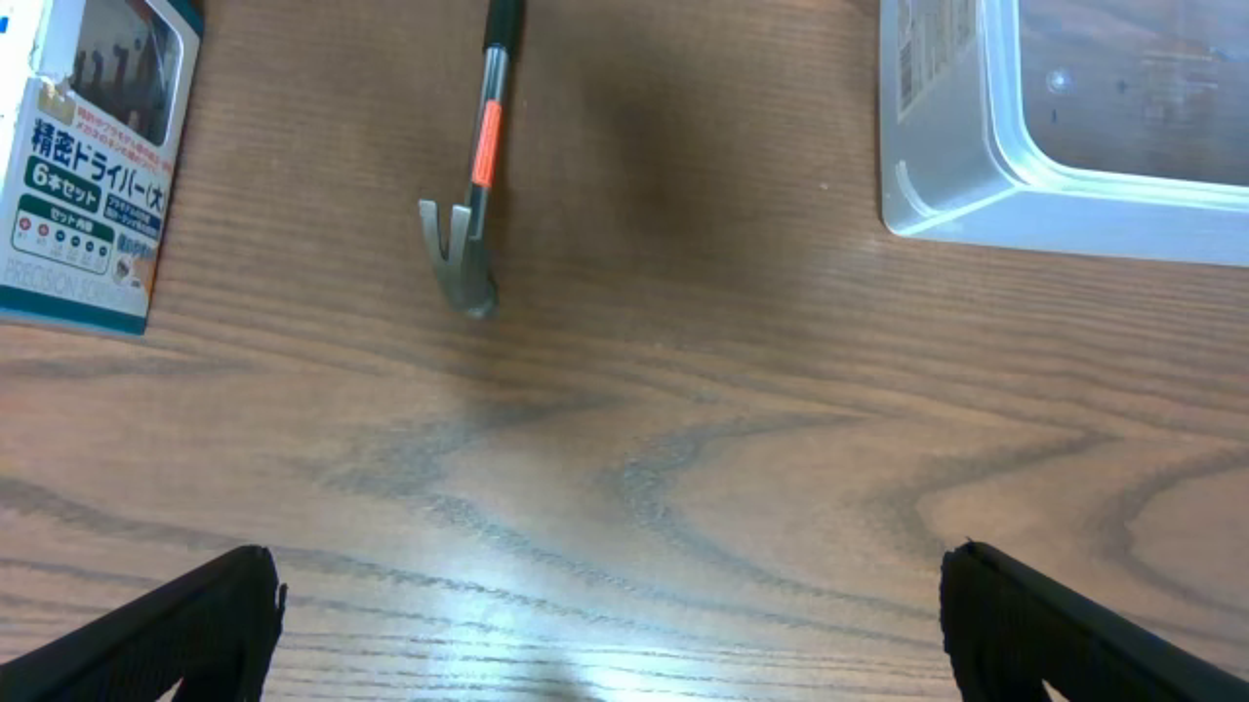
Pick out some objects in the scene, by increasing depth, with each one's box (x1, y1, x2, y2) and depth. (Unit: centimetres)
1. screwdriver set box: [0, 0, 203, 333]; 20.1 cm
2. small claw hammer: [420, 0, 525, 320]; 21.1 cm
3. clear plastic container: [880, 0, 1249, 265]; 28.9 cm

